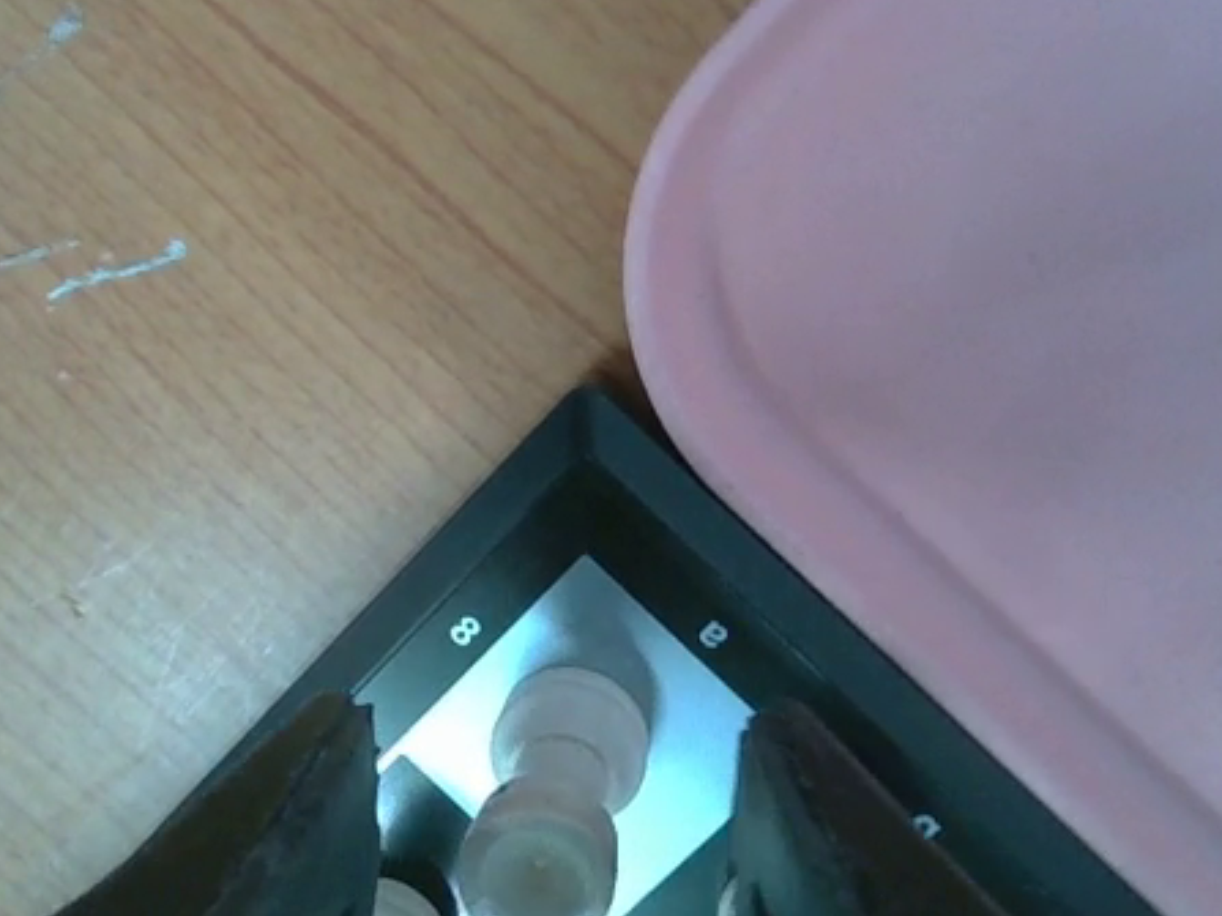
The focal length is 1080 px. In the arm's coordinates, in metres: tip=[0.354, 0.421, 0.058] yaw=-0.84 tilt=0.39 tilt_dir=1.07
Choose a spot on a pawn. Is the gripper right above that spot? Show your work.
Pawn: pixel (537, 870)
Going straight down, the gripper lands at: (570, 743)
Error right in the picture ≈ -0.002 m
Error up in the picture ≈ -0.008 m
Picture right, in the arm's axes = (cos(yaw), sin(yaw)) = (cos(-0.84), sin(-0.84)) = (0.667, -0.745)
Picture up, in the arm's axes = (-sin(yaw), cos(yaw)) = (0.745, 0.667)
Move = error right × picture right + error up × picture up = -0.002 × (0.667, -0.745) + (-0.008) × (0.745, 0.667) = (-0.007, -0.004) m
Target = tip + move = (0.354, 0.421) + (-0.007, -0.004) = (0.347, 0.417) m
Length of the move = √((-0.007)² + (-0.004)²) = 0.008 m
Lined up (within 0.02 m)? 0.008 < 0.02, so yes
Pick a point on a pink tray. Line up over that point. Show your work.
Pink tray: pixel (1029, 241)
Going straight down, the gripper lands at: (570, 743)
Error right in the picture ≈ 0.048 m
Error up in the picture ≈ 0.048 m
Picture right, in the arm's axes = (cos(yaw), sin(yaw)) = (cos(-0.84), sin(-0.84)) = (0.667, -0.745)
Picture up, in the arm's axes = (-sin(yaw), cos(yaw)) = (0.745, 0.667)
Move = error right × picture right + error up × picture up = 0.048 × (0.667, -0.745) + 0.048 × (0.745, 0.667) = (0.068, -0.004) m
Target = tip + move = (0.354, 0.421) + (0.068, -0.004) = (0.422, 0.417) m
Length of the move = √(0.068² + (-0.004)²) = 0.068 m
Lined up before the move (within 0.02 m)? 0.068 ≥ 0.02, so no
